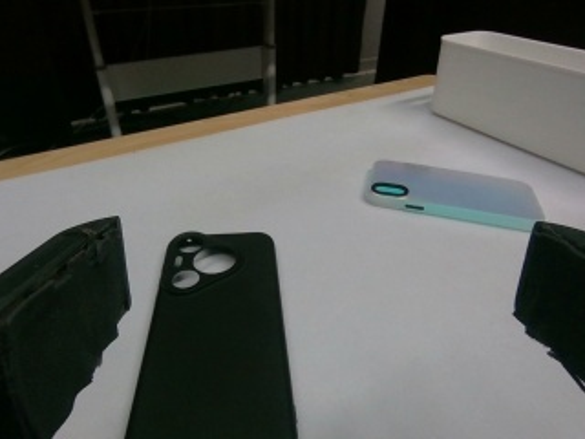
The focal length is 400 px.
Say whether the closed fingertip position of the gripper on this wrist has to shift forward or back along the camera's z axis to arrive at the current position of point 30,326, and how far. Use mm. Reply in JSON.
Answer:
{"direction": "back", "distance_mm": 55}

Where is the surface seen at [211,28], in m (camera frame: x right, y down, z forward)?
(-0.379, -0.888, 1.832)

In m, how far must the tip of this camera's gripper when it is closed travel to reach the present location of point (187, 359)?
0.131

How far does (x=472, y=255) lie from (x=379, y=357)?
0.125 metres

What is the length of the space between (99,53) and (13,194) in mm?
1370

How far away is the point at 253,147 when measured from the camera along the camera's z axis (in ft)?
1.454

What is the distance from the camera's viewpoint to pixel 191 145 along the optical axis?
443 millimetres

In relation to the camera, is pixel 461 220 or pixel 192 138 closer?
pixel 461 220

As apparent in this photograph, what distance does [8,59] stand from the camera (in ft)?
4.653

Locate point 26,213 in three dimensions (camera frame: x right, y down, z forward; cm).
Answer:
(-22.4, -0.5, 32.8)

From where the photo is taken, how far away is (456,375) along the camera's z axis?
0.707 ft

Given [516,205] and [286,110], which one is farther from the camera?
[286,110]

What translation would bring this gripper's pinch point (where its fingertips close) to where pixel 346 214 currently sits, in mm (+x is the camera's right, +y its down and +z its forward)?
(38, -12, 224)

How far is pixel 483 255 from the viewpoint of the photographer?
11.80 inches

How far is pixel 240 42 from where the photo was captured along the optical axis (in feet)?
6.172

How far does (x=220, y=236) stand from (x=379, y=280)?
11.8 centimetres

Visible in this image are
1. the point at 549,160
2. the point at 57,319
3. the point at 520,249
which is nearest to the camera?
the point at 57,319

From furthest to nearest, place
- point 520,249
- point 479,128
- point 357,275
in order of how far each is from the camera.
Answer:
point 479,128, point 520,249, point 357,275

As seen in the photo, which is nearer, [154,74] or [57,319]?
[57,319]

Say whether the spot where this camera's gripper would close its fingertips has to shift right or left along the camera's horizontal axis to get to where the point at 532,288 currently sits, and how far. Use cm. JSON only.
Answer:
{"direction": "right", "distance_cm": 4.3}

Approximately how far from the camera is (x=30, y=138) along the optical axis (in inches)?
64.14

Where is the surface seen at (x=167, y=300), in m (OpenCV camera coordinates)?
(-0.077, 0.050, 0.241)

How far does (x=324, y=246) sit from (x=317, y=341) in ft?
0.290

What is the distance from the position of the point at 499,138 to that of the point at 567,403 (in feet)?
1.109

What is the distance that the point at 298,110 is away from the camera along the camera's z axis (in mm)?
594

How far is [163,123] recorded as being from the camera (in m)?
2.030

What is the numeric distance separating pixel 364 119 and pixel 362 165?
130 mm
